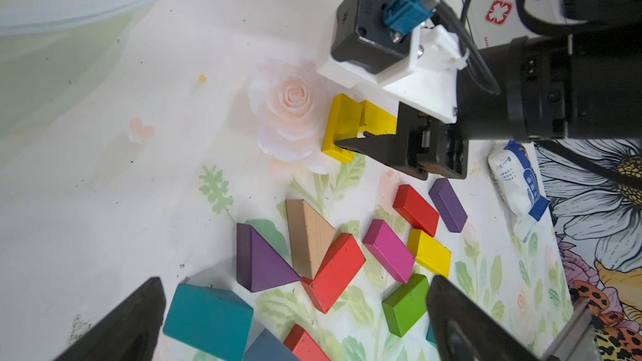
Please report the left/right offset of the red brick @ (409, 204) from the gripper. I need it in millimetres. Digits only. Positive means left.
Answer: -125
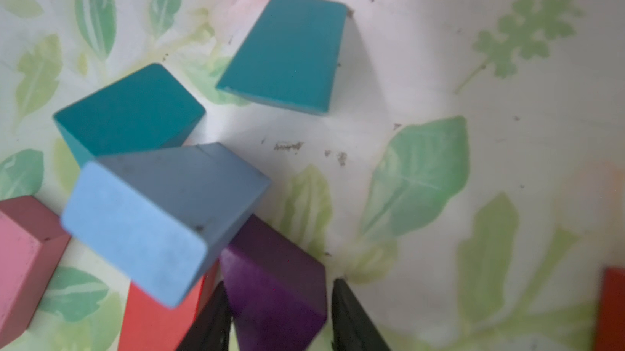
Please report the left/right offset of the slab @ (22, 242) from the gripper. I need it in millimetres. Digits only. Count left as positive.
Answer: 112
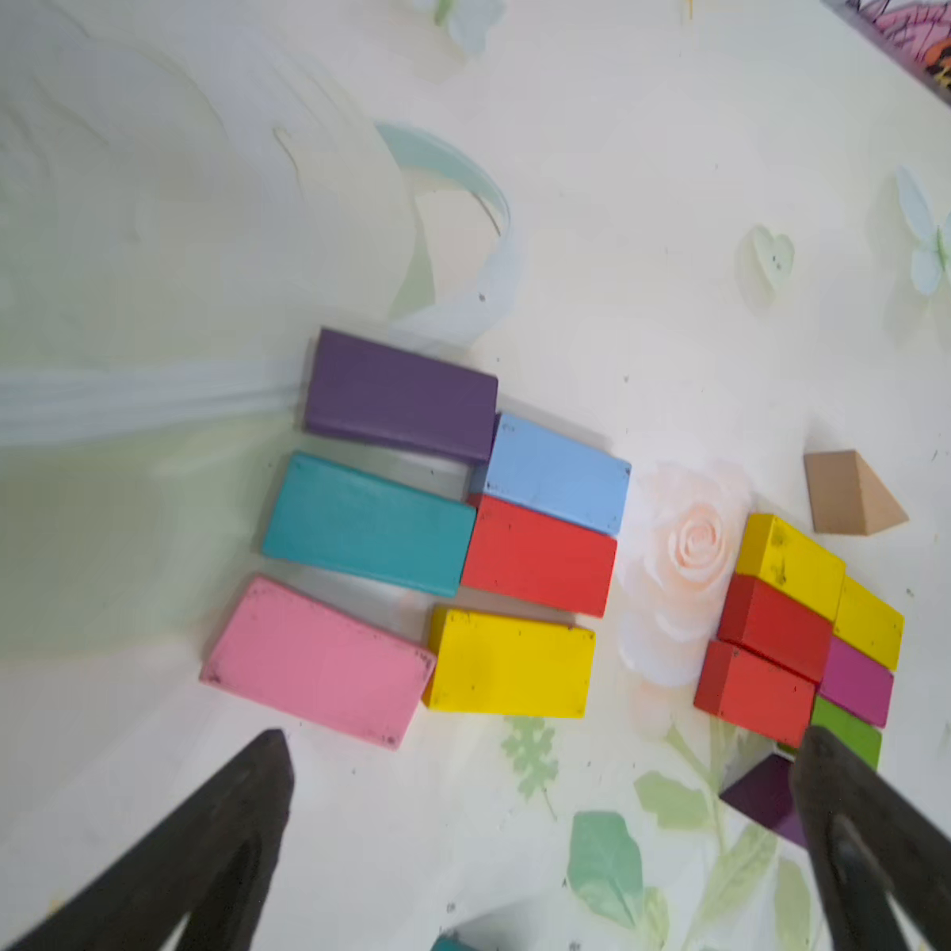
Please report the left/right offset of the adjoining teal painted brick @ (352, 523) from the gripper. I need it in millimetres. Digits only. Use signs: + is left.
Answer: 60
